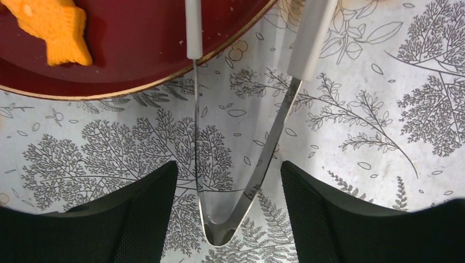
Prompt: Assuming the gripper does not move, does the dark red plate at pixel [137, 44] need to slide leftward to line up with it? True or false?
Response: False

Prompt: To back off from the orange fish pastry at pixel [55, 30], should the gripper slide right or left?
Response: Right

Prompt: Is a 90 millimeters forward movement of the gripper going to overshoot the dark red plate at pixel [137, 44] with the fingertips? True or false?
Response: True

